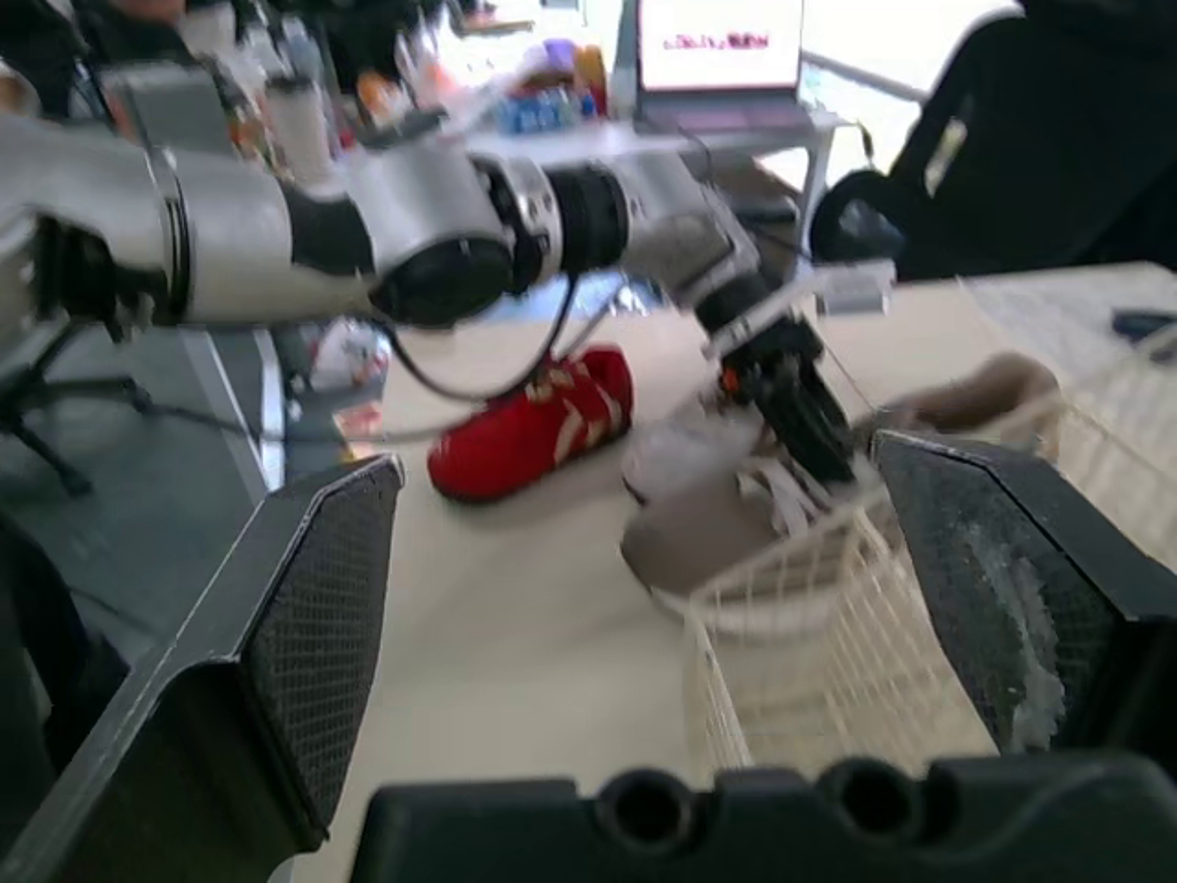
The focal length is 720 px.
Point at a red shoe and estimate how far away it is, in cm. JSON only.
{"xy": [578, 405], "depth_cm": 48.4}
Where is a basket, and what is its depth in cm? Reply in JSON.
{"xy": [819, 666], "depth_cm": 38.4}
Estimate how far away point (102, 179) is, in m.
0.26
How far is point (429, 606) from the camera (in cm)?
41.6
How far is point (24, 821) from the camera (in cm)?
26.2
